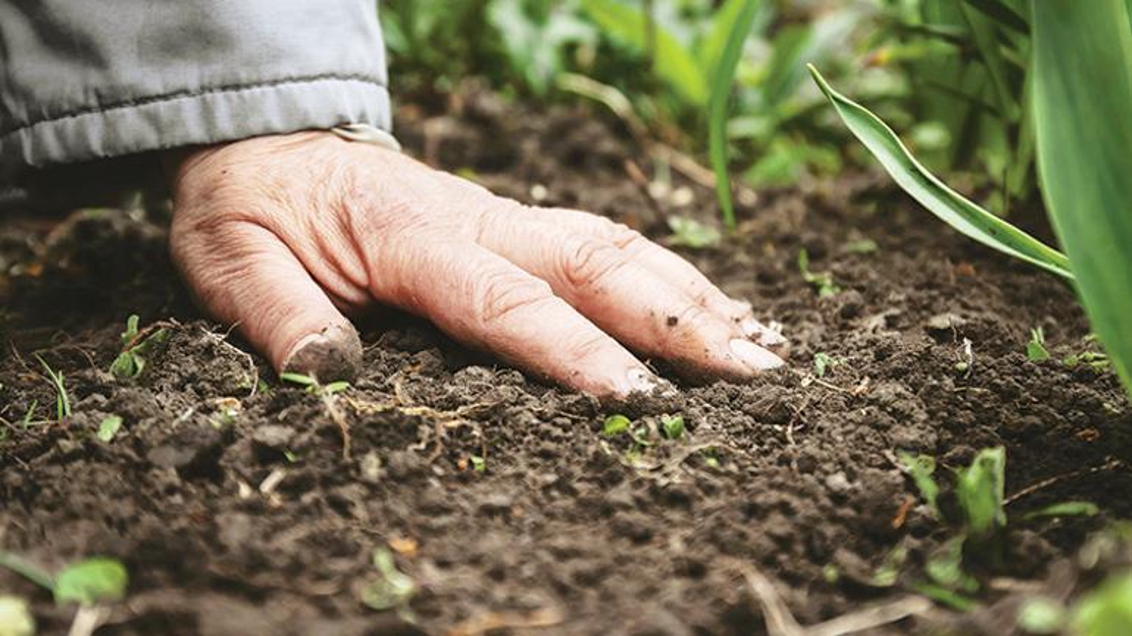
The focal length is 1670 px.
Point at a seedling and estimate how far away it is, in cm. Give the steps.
Location: (971, 520)
Opposite edges: (934, 600), (1004, 450)
Apparent size = sqrt((1004 - 934)**2 + (600 - 450)**2) = 166 px
Physical size ~ 4.3 cm
Distance from the camera = focal length * physical size / apparent size = 1670 * 4.3 / 166 = 43.3 cm
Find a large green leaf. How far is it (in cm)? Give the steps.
Location: (940, 190)
Opposite edges: (810, 69), (1069, 278)
Apparent size = sqrt((1069 - 810)**2 + (278 - 69)**2) = 333 px
Physical size ~ 9.6 cm
Distance from the camera = focal length * physical size / apparent size = 1670 * 9.6 / 333 = 48.1 cm
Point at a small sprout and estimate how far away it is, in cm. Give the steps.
Location: (982, 492)
Opposite edges: (979, 536), (987, 448)
Apparent size = sqrt((987 - 979)**2 + (536 - 448)**2) = 88 px
Physical size ~ 2.3 cm
Distance from the camera = focal length * physical size / apparent size = 1670 * 2.3 / 88 = 43.6 cm
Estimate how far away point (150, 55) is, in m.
0.561
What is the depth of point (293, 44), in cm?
57.1
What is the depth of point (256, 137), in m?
0.571
